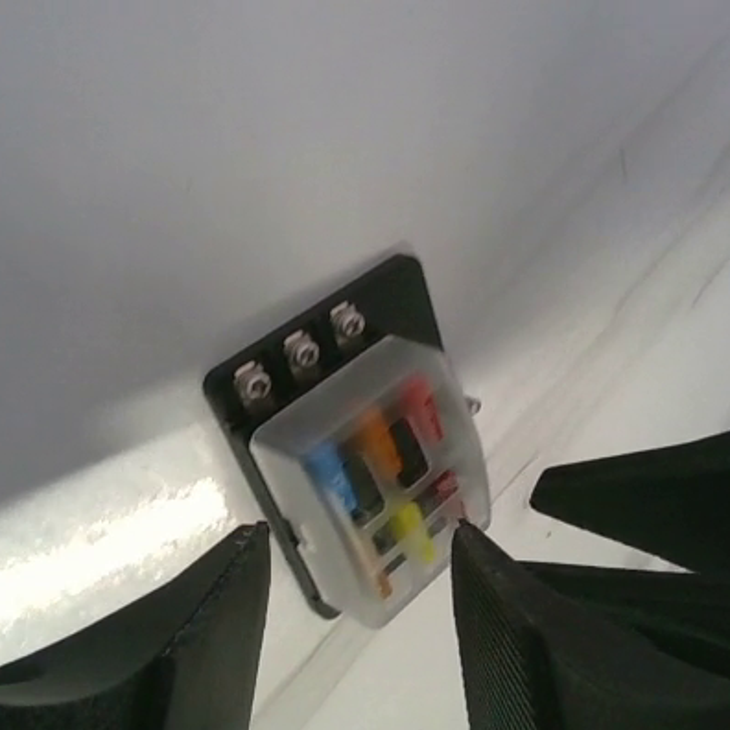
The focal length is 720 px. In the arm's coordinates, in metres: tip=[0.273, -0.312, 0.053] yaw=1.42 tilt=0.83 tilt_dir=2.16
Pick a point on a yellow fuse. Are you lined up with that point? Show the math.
Yellow fuse: pixel (406, 524)
Spot straight below the gripper: (226, 470)
Gap right in the image ≈ 0.033 m
Gap up in the image ≈ -0.013 m
Image right, in the arm's axes = (cos(yaw), sin(yaw)) = (cos(1.42), sin(1.42)) = (0.150, 0.989)
Image up, in the arm's axes = (-sin(yaw), cos(yaw)) = (-0.989, 0.150)
Move = gap right · image right + gap up · image up = 0.033 · (0.150, 0.989) + (-0.013) · (-0.989, 0.150) = (0.018, 0.031) m
Target = tip + move = (0.273, -0.312) + (0.018, 0.031) = (0.291, -0.281) m
Length of the move = √(0.018² + 0.031²) = 0.036 m
Lined up (within 0.02 m)? 0.036 ≥ 0.02, so no
